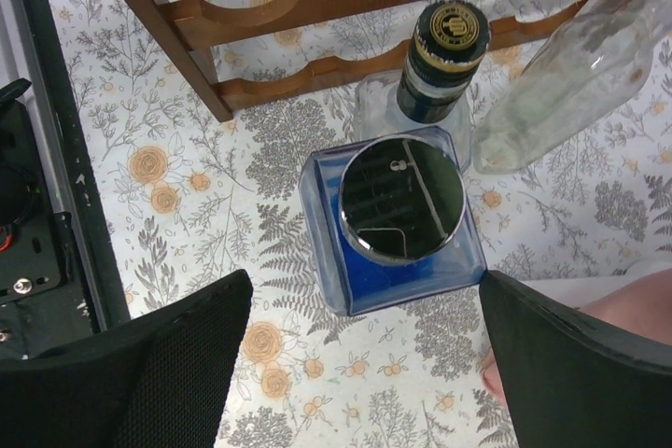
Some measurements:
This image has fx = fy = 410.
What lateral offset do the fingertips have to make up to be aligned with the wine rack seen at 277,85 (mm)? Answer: Close to 92 millimeters left.
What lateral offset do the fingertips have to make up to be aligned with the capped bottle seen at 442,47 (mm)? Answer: Close to 27 millimeters right.
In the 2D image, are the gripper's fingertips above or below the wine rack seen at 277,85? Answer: In the 2D image, the gripper's fingertips are below the wine rack seen at 277,85.
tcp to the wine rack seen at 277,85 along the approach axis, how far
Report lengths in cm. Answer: Looks like 29.2 centimeters.
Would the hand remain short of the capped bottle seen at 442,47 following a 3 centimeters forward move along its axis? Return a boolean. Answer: True
